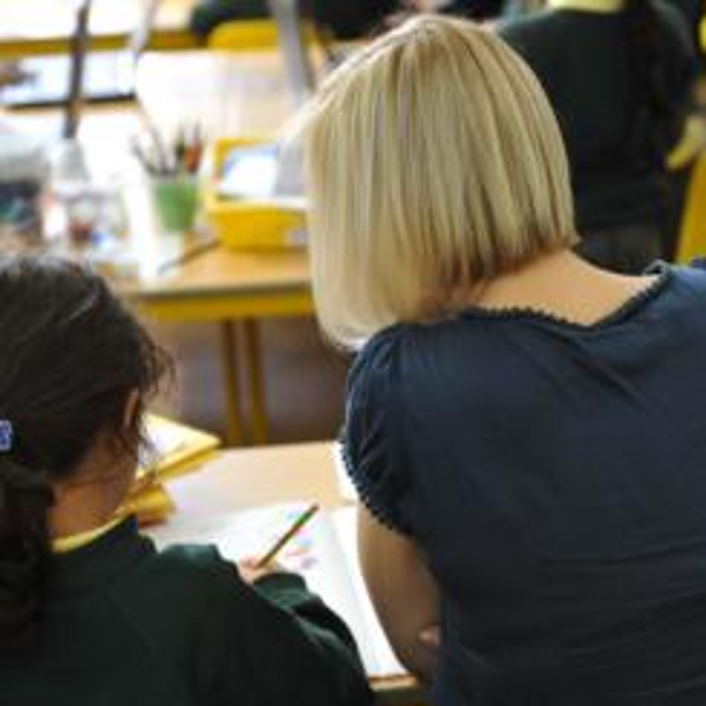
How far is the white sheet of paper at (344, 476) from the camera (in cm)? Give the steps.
Endpoints: (333, 443), (352, 501)
Actual size ~ 7.4 cm
Size in the image = sqrt((352 - 333)**2 + (501 - 443)**2) = 61 px
Focal length ~ 1670 px
Distance = focal length * actual size / size in the image = 1670 * 7.4 / 61 = 202.6 cm
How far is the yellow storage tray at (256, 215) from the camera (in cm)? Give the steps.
Endpoints: (254, 137), (254, 251)
Actual size ~ 21.1 cm
Size in the image = 251 - 137 = 114 px
Distance = focal length * actual size / size in the image = 1670 * 21.1 / 114 = 309.1 cm
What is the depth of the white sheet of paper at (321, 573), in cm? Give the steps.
Endpoints: (164, 526), (406, 674)
Actual size ~ 31.5 cm
Size in the image = sqrt((406 - 164)**2 + (674 - 526)**2) = 284 px
Distance = focal length * actual size / size in the image = 1670 * 31.5 / 284 = 185.2 cm
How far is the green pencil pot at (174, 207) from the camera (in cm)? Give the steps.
Endpoints: (174, 174), (174, 232)
Actual size ~ 10.9 cm
Size in the image = 232 - 174 = 58 px
Distance = focal length * actual size / size in the image = 1670 * 10.9 / 58 = 313.8 cm
